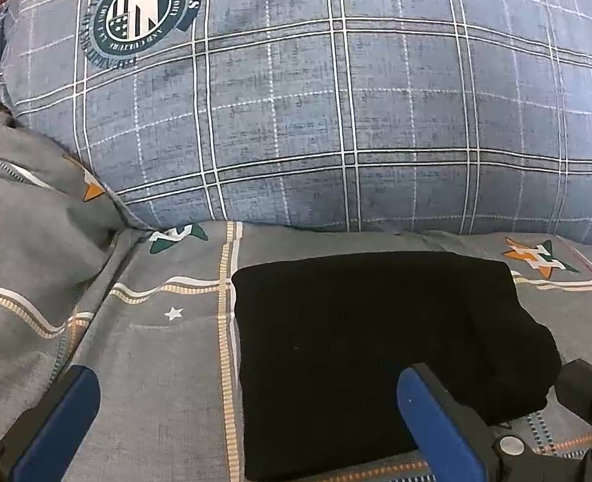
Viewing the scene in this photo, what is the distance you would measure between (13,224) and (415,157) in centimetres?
43.6

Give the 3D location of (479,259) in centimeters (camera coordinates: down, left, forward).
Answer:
(1.2, -14.6, 26.9)

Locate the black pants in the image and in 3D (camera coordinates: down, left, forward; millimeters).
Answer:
(362, 349), at (64, -40, 211)

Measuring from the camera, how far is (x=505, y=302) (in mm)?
233

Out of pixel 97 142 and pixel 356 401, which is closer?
pixel 356 401

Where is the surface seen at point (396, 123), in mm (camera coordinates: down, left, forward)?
(-133, -117, 397)

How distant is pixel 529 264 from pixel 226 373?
0.355 m

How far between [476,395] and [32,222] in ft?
1.307

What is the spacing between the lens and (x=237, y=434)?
0.209 metres

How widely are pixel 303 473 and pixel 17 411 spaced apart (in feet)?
0.665

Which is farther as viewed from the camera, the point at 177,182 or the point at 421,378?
the point at 177,182

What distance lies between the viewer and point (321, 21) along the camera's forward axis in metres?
0.369

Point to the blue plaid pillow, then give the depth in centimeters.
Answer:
(357, 79), 38.5 centimeters

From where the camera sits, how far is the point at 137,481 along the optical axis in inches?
6.86

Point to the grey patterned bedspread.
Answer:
(145, 470)

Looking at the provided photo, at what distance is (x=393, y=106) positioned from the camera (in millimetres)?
393

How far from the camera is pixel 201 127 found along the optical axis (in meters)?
0.390

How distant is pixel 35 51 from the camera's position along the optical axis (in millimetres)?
353

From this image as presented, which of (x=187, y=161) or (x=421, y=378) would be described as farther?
(x=187, y=161)

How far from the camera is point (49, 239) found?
30.8 cm
